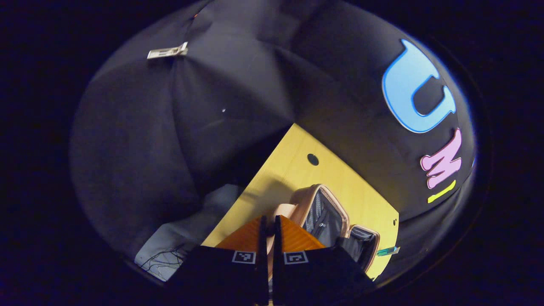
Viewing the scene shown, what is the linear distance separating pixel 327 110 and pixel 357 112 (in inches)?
3.94

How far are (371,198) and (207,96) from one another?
851 mm

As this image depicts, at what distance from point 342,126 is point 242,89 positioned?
35.3 cm

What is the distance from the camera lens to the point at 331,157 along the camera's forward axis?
0.567 m

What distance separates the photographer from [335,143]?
49.1cm

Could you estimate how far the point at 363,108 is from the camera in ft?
1.029

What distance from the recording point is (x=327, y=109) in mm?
391

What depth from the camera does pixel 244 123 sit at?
0.474 meters

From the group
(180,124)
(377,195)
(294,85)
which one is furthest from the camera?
(377,195)

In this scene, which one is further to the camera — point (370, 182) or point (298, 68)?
point (370, 182)

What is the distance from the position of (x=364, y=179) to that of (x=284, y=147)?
0.453 m

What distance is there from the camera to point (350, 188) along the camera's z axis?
1.666 ft

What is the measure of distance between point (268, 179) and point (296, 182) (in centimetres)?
9.7

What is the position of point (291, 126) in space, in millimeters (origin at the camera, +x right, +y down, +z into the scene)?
(86, -146, 562)

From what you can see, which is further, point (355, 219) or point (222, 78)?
point (355, 219)

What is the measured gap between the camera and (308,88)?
0.361 metres

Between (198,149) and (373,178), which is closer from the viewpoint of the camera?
(198,149)

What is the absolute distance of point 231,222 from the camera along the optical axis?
0.255 metres

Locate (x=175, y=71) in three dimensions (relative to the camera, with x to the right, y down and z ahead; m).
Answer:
(-0.212, -0.214, 0.185)

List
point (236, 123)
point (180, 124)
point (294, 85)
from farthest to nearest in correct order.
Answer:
point (236, 123) → point (294, 85) → point (180, 124)

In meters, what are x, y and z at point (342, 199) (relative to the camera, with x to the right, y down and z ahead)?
(0.274, 0.189, 0.453)

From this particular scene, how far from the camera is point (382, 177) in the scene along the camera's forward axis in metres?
0.475

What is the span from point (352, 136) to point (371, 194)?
42.0 centimetres
